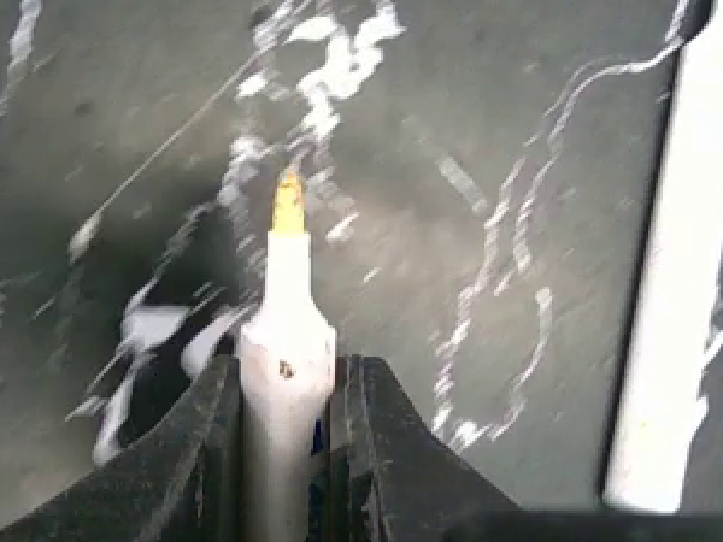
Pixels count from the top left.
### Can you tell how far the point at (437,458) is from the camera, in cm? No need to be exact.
It's 10 cm away.

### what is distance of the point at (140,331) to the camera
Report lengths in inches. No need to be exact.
Roughly 7 in.

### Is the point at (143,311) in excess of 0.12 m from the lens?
Yep

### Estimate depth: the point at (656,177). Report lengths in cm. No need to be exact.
18 cm from the camera.

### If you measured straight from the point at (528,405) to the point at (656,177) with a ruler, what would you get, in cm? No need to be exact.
5 cm

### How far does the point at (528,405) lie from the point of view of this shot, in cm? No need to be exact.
18 cm.

